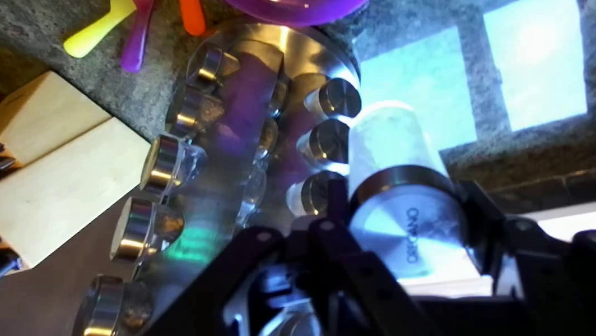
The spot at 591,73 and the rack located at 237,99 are 36.0 cm apart.
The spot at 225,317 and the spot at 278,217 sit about 24.1 cm from each other.
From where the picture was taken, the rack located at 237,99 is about 36.3 cm away.
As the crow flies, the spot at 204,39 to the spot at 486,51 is 28.8 cm.
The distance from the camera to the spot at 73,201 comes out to 49.9 cm.
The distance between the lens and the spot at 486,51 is 40.4 cm.
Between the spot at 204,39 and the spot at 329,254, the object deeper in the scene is the spot at 204,39.
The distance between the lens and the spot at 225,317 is 9.0 cm.
